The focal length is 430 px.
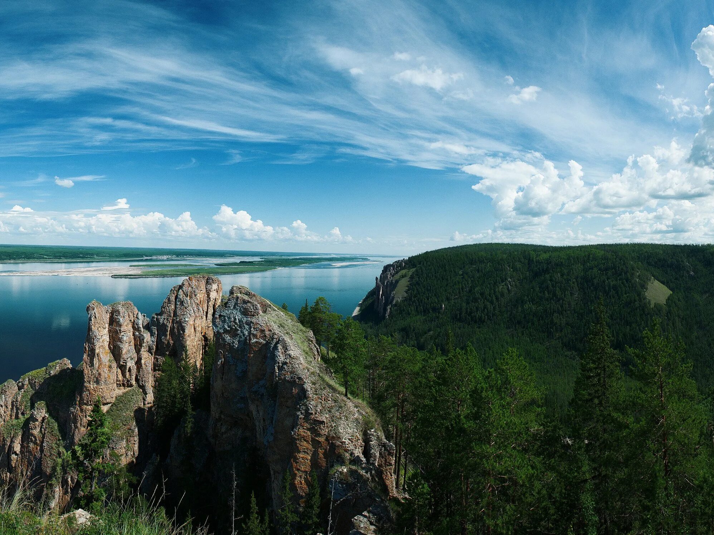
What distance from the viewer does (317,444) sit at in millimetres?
24535

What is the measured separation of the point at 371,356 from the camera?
37667 mm

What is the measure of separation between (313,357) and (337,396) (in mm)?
5105

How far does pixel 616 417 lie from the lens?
1920cm

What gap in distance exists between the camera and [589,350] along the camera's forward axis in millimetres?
22498

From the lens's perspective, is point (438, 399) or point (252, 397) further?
point (252, 397)

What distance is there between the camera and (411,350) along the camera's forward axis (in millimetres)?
31827

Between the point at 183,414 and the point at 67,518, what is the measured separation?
27798 mm

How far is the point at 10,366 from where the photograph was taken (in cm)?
7332

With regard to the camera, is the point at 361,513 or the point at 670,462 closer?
the point at 670,462

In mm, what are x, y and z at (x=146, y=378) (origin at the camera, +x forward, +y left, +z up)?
(36484, 18456, -9817)

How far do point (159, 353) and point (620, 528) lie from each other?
3535 cm

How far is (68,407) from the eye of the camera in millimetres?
33467

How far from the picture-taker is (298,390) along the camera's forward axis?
84.4ft

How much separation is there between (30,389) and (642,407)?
140ft

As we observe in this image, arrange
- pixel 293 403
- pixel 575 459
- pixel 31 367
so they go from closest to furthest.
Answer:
1. pixel 575 459
2. pixel 293 403
3. pixel 31 367

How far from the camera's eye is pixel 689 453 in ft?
58.8

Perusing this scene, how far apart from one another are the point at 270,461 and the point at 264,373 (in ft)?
19.3

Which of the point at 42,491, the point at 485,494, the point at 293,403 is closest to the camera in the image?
the point at 485,494

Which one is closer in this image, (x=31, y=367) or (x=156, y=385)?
(x=156, y=385)

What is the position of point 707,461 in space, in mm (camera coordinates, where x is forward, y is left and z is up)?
(19651, -14932, -8373)

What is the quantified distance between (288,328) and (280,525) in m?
12.8

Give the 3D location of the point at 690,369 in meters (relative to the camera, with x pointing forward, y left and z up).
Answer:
(20.02, -14.50, -4.54)
